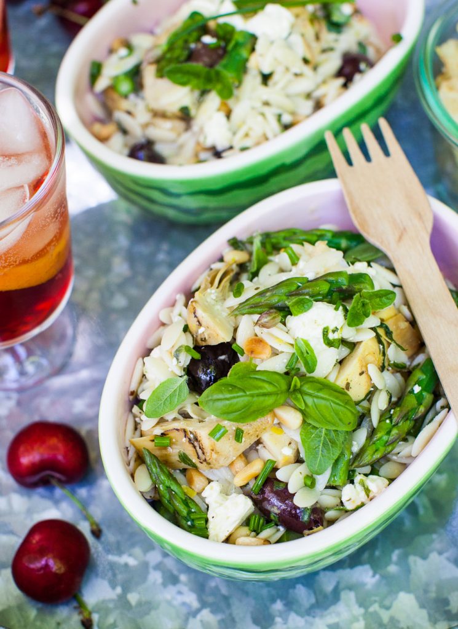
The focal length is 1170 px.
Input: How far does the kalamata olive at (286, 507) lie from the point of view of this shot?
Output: 37.1 cm
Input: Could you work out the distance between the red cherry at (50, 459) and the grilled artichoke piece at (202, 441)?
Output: 8.2 cm
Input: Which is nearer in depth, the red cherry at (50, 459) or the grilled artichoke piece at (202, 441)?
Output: the grilled artichoke piece
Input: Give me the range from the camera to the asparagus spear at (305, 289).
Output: 38.4 cm
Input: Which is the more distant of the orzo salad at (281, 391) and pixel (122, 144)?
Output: pixel (122, 144)
